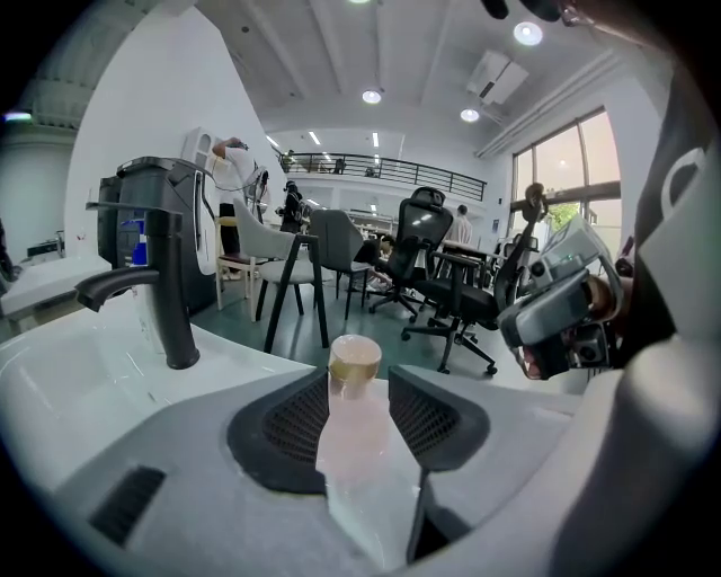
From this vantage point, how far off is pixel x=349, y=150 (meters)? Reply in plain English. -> Looks like 5.31m.
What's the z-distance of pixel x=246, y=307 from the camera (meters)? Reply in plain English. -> 1.23m, roughly.
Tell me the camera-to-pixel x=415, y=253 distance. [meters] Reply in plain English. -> I'd estimate 1.37m.
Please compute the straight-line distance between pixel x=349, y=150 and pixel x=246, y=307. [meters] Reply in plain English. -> Approximately 6.57m.
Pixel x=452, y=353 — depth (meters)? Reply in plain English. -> 1.06m.
